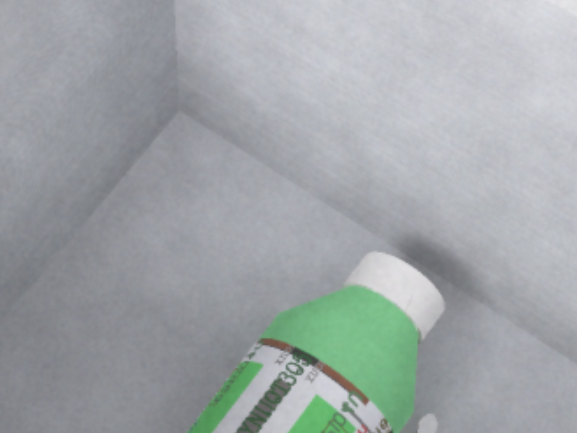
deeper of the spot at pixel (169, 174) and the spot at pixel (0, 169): spot at pixel (169, 174)
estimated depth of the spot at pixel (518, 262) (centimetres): 45
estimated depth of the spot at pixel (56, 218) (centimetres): 47
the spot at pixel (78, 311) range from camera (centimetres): 48
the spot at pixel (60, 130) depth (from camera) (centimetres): 43
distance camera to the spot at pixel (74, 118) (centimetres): 43
